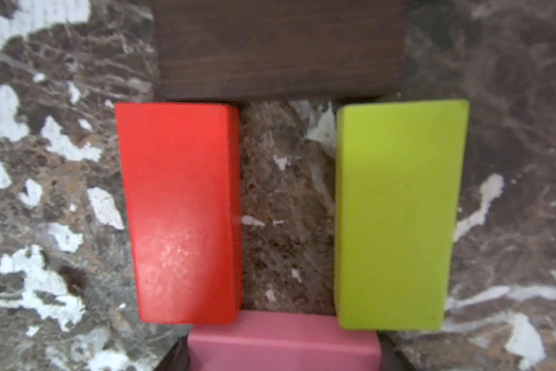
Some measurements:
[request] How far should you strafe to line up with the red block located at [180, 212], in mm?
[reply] 28 millimeters left
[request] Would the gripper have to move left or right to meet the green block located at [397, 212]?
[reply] right
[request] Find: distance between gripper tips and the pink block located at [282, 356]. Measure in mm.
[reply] 14 millimeters
